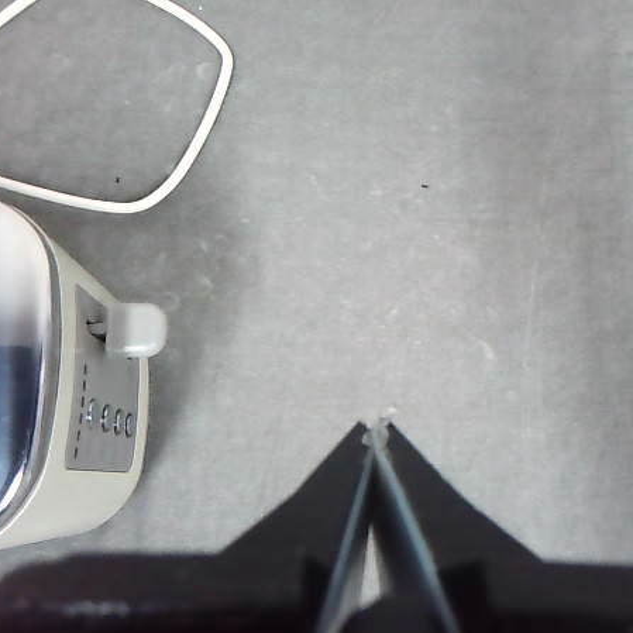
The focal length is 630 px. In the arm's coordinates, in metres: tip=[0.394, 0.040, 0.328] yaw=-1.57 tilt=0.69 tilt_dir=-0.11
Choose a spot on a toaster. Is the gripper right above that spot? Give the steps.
Toaster: at (21, 401)
Going straight down, the gripper lands at: (339, 491)
Error right in the image ≈ -0.130 m
Error up in the image ≈ 0.025 m
Image right, in the arm's axes = (cos(yaw), sin(yaw)) = (cos(-1.57), sin(-1.57)) = (0.001, -1.000)
Image up, in the arm's axes = (-sin(yaw), cos(yaw)) = (1.000, 0.001)
Move = error right × image right + error up × image up = -0.130 × (0.001, -1.000) + 0.025 × (1.000, 0.001) = (0.025, 0.130) m
Target = tip + move = (0.394, 0.040) + (0.025, 0.130) = (0.419, 0.170) m
Distance to move = √(0.025² + 0.130²) = 0.132 m
Lined up (within 0.02 m)? 0.132 ≥ 0.02, so no
